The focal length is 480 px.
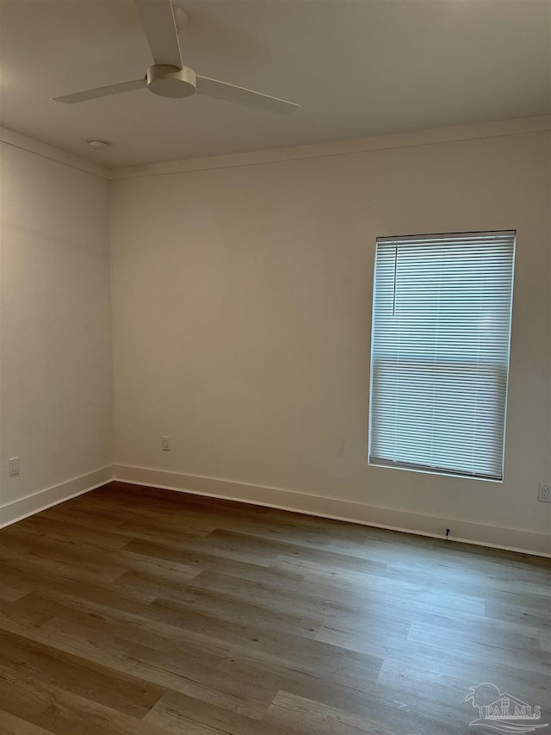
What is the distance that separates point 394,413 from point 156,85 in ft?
8.03

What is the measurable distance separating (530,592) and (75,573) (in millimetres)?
2502

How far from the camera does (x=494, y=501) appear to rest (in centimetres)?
309

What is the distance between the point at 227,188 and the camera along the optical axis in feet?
12.0

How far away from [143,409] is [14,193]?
1.90m

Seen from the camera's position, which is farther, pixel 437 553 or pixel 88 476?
pixel 88 476

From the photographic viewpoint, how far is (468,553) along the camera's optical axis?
3.00 meters

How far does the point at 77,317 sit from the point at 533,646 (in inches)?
142

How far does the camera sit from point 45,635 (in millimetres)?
2182

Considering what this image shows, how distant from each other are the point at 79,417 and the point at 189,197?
1980mm

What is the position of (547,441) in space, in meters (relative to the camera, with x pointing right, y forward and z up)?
(1.67, 2.95, -0.45)

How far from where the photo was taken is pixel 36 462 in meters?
3.53

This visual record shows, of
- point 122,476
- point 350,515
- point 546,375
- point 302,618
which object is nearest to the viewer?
point 302,618

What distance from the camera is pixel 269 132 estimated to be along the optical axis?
123 inches

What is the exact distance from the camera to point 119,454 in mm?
4301

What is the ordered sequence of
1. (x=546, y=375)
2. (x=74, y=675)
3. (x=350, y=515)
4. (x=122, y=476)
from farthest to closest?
(x=122, y=476) → (x=350, y=515) → (x=546, y=375) → (x=74, y=675)

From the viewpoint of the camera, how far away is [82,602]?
244cm

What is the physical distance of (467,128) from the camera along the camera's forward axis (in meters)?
2.98

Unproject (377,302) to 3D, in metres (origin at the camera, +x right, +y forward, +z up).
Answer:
(0.71, 3.35, 0.45)

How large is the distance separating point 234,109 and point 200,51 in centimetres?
60

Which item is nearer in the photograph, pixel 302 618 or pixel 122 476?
pixel 302 618

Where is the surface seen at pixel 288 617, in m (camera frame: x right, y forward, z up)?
(0.07, 2.35, -1.22)

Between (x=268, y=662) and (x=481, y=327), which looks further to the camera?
(x=481, y=327)
